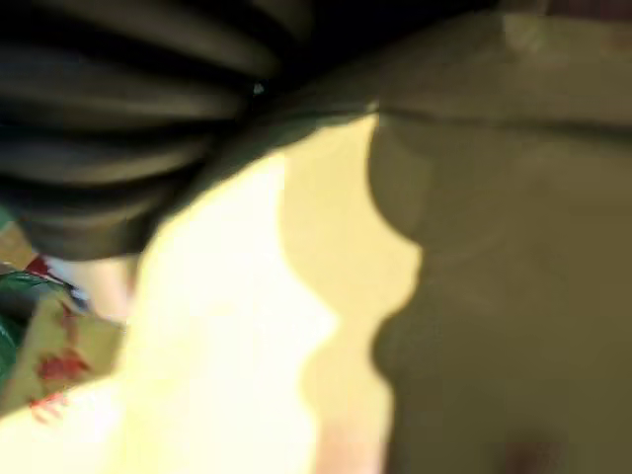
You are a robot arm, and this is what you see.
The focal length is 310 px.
distance camera to point column 18, row 59 ... 7 cm
depth of point column 209, row 40 ... 6 cm
estimated depth of point column 465, row 127 ... 7 cm
measured distance point column 584, row 214 to point column 84, row 18 ... 12 cm
real distance point column 18, row 59 to point column 518, row 272 ... 12 cm
estimated depth of point column 584, row 214 ... 6 cm
point column 356, row 454 depth from viewpoint ... 7 cm
